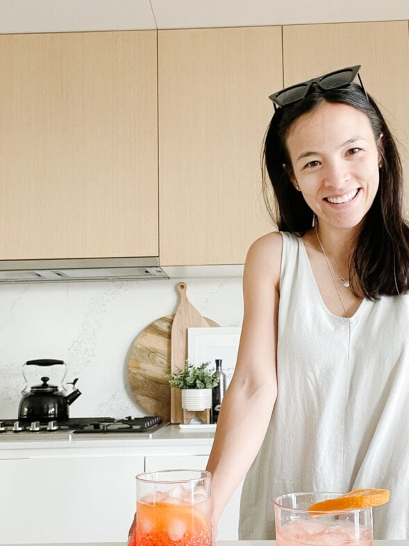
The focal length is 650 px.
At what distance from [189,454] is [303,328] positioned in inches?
50.7

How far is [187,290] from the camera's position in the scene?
293 centimetres

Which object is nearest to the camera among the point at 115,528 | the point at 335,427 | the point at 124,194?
the point at 335,427

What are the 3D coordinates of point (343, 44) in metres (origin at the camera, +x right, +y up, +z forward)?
(0.57, 0.93, 2.67)

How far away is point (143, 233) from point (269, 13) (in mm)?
1012

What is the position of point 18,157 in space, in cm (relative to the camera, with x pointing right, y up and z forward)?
(-76, 47, 270)

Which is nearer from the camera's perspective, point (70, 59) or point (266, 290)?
point (266, 290)

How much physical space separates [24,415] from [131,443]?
527 millimetres

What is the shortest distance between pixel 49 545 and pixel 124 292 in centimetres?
217

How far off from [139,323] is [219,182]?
747mm

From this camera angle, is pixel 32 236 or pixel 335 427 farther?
pixel 32 236

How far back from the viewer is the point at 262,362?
111 centimetres

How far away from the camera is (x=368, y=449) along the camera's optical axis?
1.07 m

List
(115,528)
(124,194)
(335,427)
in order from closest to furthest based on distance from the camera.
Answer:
1. (335,427)
2. (115,528)
3. (124,194)

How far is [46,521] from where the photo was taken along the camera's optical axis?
7.35 feet

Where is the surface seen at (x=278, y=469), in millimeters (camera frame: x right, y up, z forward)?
(129, -342, 1128)

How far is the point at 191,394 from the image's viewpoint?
8.64ft

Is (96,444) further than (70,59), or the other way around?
(70,59)

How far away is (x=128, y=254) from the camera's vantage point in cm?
260

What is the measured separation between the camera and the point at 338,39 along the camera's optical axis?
2.67 m

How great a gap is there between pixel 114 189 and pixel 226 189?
45 centimetres

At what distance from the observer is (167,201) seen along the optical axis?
2.63 m

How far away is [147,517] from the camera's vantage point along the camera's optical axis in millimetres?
663
